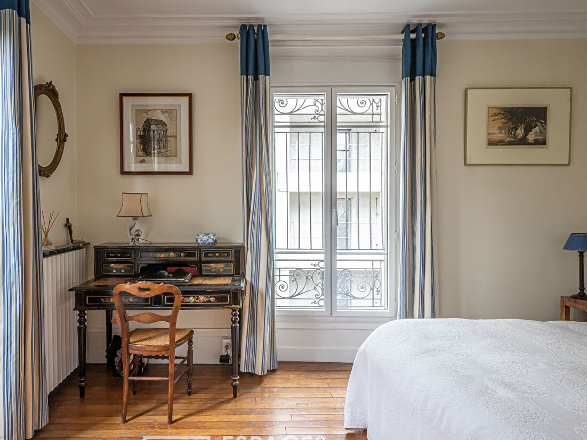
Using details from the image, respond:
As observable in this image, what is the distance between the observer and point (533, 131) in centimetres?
370

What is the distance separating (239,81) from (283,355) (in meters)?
2.42

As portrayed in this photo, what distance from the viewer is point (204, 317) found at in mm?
3526

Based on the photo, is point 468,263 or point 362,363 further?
point 468,263

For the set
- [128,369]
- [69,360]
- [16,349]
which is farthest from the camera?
[69,360]

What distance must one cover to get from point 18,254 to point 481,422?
218 centimetres

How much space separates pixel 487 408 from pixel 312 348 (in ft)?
7.67

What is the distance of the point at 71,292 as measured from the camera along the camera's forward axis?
3059 millimetres

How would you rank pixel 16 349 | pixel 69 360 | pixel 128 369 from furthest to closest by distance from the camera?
pixel 69 360
pixel 128 369
pixel 16 349

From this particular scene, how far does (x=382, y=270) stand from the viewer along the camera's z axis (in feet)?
12.4

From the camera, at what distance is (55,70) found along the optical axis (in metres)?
3.01

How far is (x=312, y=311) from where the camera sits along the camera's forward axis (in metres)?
3.67

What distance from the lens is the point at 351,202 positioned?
12.2ft

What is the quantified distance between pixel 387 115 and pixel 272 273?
1.70 meters

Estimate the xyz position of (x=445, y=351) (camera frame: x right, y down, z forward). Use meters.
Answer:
(0.68, 0.59, 1.96)

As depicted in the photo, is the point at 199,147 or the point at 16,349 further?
the point at 199,147

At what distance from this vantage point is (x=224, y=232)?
11.6 ft

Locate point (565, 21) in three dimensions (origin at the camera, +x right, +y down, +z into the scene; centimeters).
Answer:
(220, -163, 365)

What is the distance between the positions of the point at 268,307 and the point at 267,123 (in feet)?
4.96

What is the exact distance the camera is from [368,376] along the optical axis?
2.29 m

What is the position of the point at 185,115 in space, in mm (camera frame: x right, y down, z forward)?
(-938, -896, 3463)

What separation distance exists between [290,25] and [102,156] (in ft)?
6.39

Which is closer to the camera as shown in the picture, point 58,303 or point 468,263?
point 58,303
